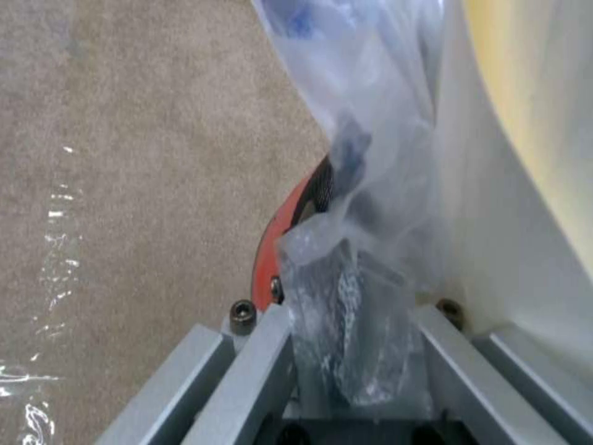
true distance point (x=232, y=188) to point (x=21, y=423) (centimeters) ... 33
point (x=231, y=237) distance from viewpoint (centimeters) ... 47
point (x=88, y=57) depth estimate (centimeters) ... 51
depth reading for point (x=205, y=50) (centimeters) ... 60
point (x=62, y=141) depth (from camera) (centimeters) ... 44
3D dist point (x=35, y=321) to point (x=88, y=57) (centimeters) ... 34
3D distance between point (x=62, y=141) and point (x=231, y=237) (centimeters) ... 27
